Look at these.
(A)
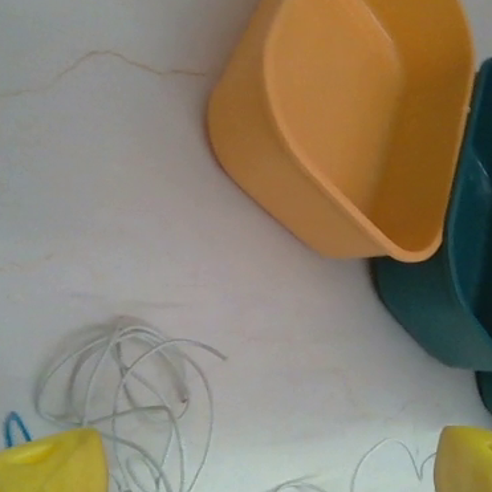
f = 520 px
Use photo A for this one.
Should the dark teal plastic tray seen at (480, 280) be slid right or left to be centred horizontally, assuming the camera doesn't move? left
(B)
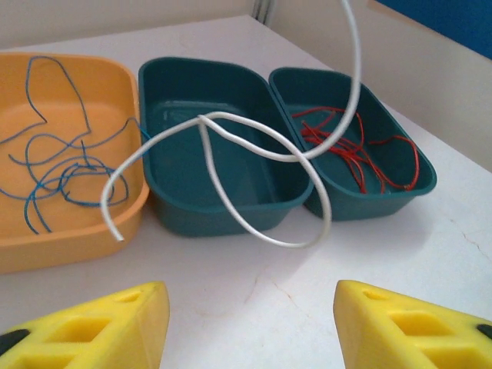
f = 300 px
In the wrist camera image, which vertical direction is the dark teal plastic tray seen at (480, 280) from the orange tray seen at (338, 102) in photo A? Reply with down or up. down
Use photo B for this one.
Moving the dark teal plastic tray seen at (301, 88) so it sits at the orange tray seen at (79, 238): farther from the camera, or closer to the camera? closer
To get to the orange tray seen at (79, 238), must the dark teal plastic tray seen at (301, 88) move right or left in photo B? left
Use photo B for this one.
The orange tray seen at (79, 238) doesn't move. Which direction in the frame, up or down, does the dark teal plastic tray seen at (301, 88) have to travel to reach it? down
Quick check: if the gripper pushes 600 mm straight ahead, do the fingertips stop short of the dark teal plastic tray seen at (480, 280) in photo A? no
